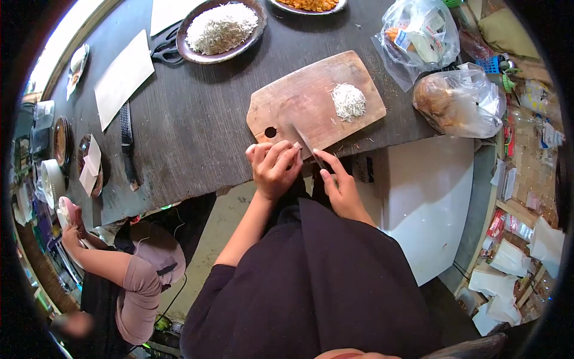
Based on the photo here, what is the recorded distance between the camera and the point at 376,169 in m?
0.564

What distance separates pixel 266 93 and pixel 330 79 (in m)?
0.125

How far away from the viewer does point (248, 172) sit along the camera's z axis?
1.187 ft

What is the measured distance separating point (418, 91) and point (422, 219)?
1.568 ft

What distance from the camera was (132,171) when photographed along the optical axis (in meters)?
0.329

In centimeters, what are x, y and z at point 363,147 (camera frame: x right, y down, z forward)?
(15.8, -8.4, 36.4)

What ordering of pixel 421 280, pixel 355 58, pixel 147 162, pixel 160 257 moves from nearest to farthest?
pixel 355 58
pixel 147 162
pixel 160 257
pixel 421 280

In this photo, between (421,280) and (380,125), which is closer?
(380,125)

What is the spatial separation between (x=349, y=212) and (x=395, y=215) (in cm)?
34.1

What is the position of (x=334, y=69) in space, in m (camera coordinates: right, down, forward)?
(0.087, -0.228, 0.297)

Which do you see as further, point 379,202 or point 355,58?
point 379,202

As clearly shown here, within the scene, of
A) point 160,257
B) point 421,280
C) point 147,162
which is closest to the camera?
point 147,162

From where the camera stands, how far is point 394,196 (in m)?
0.517

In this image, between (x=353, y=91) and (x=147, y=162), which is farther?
(x=147, y=162)

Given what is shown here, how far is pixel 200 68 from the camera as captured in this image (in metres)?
0.284

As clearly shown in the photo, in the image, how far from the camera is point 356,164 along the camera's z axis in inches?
28.63

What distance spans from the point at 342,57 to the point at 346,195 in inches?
10.84

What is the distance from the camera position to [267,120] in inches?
12.61

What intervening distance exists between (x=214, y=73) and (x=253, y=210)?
0.294m

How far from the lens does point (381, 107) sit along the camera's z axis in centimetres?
32.3

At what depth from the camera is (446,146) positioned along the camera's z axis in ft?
1.706

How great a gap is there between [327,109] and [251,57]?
184mm

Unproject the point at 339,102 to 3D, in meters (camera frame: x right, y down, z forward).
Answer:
(0.095, -0.160, 0.313)
